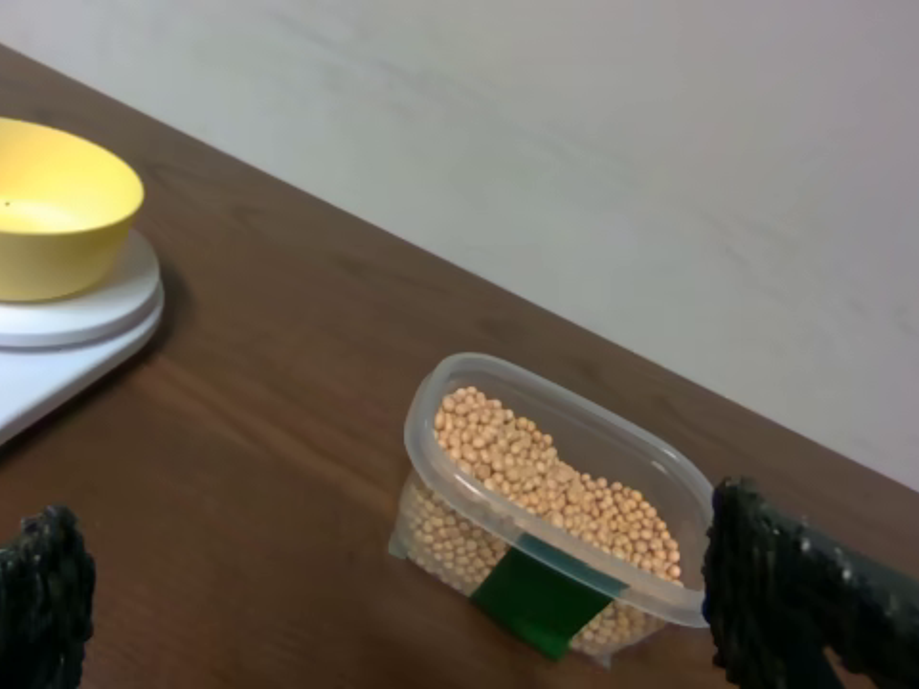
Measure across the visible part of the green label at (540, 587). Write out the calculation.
Real size ≈ 4.4 cm
Edge pixels: (504, 558), (584, 623)
Size in pixels = √((584 - 504)² + (623 - 558)²) = 103 px
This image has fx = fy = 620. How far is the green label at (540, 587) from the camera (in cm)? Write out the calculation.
Depth = focal length × real size / size in pixels = 620 × 4.4 / 103 = 26.5 cm
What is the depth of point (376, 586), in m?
0.28
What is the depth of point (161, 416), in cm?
32.1
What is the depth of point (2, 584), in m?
0.08
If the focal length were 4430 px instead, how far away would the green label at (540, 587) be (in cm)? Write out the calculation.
Depth = focal length × real size / size in pixels = 4430 × 4.4 / 103 = 189.2 cm
